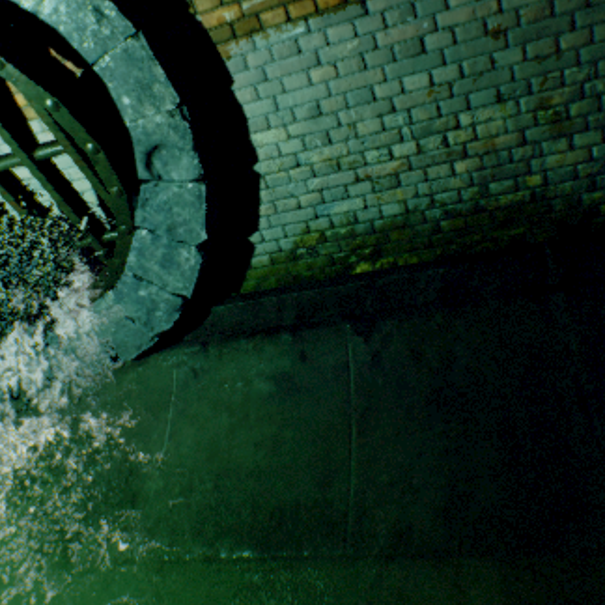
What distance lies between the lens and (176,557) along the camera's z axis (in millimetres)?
3472

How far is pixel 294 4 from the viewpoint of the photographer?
287 cm

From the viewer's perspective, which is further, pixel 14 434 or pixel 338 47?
pixel 14 434

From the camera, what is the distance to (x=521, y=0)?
2.74 meters

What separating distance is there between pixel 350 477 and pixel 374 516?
0.26 metres

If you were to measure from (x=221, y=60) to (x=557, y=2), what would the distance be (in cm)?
173

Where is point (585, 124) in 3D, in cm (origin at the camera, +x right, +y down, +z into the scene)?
(149, -95, 310)

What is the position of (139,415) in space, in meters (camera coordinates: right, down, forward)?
(-1.12, 0.73, 4.22)

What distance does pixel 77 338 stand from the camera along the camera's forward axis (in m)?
4.26

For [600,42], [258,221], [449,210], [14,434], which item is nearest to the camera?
[600,42]

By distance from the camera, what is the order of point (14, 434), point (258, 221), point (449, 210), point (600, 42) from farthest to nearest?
point (14, 434)
point (258, 221)
point (449, 210)
point (600, 42)

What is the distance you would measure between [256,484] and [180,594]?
25.7 inches

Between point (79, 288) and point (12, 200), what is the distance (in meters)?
0.92

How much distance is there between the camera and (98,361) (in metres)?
4.38

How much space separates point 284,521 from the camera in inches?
134

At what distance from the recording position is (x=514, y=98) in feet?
10.0

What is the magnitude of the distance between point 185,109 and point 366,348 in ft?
6.00

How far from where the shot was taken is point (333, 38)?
2966 mm

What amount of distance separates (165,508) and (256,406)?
30.6 inches

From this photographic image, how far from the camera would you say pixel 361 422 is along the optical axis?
3662 mm

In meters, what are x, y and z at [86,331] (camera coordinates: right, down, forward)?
(-1.51, 0.18, 4.20)

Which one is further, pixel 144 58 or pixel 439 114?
pixel 439 114
